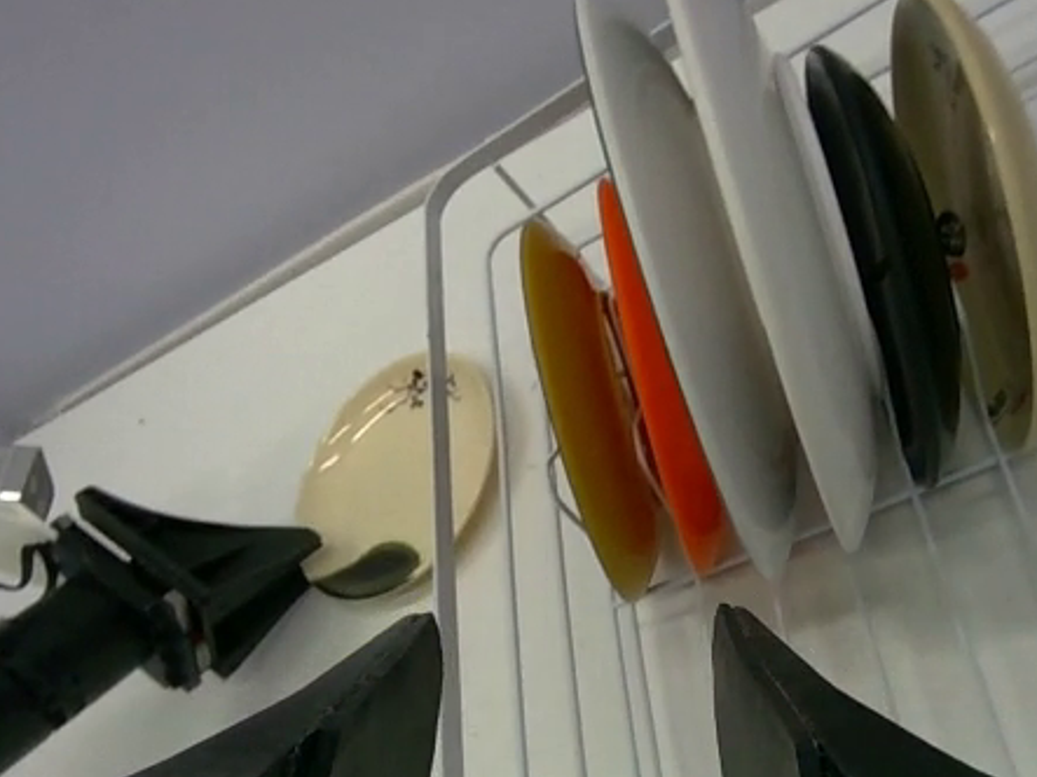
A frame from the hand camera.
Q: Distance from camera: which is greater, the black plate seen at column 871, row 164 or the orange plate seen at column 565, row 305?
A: the orange plate
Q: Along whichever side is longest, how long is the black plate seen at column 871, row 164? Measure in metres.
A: about 0.120 metres
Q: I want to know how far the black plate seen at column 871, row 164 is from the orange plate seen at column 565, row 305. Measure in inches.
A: about 4.0 inches
